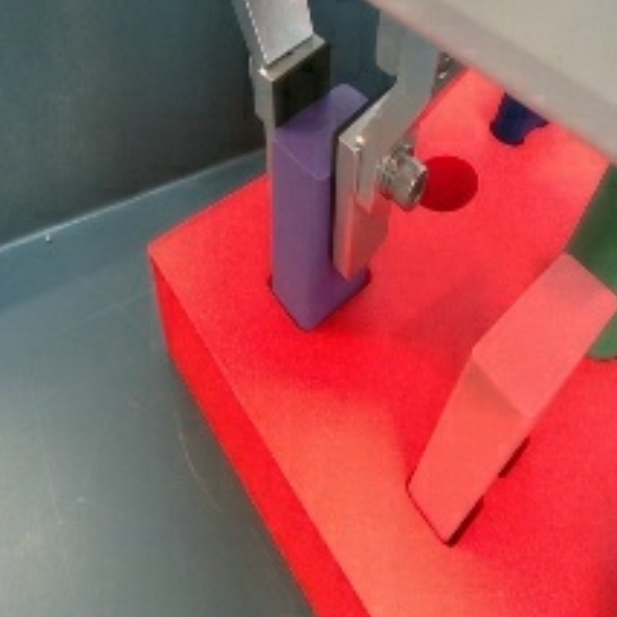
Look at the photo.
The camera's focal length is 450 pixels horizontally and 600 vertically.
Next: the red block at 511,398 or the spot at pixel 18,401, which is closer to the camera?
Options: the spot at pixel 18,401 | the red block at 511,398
the red block at 511,398
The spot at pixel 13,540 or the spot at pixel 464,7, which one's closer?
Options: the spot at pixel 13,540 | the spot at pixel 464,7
the spot at pixel 464,7
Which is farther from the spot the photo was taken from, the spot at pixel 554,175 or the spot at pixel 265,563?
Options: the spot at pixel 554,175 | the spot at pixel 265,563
the spot at pixel 554,175
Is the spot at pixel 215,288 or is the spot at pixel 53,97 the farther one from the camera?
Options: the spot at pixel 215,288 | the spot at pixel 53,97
the spot at pixel 53,97
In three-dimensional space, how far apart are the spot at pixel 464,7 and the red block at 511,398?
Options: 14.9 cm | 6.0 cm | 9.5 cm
6.0 cm
